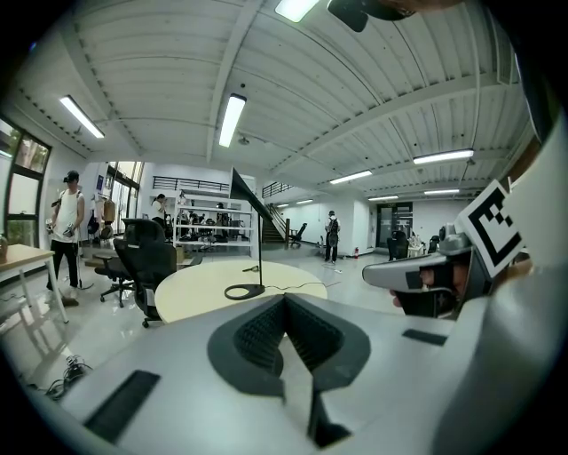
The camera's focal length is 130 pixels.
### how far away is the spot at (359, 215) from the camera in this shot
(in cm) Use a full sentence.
The range from the camera to the spot at (359, 215) is 531 centimeters.

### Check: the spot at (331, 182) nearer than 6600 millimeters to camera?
yes

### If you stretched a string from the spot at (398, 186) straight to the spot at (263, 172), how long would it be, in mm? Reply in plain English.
Straight-line distance, the spot at (398, 186) to the spot at (263, 172): 5437 millimeters.

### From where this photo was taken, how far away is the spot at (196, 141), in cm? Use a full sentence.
Seen from the camera, the spot at (196, 141) lies at a depth of 249 centimeters.

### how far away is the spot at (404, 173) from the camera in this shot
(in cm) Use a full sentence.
Along the camera's viewing axis, the spot at (404, 173) is 334 centimeters out.

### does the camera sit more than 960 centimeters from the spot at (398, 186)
no

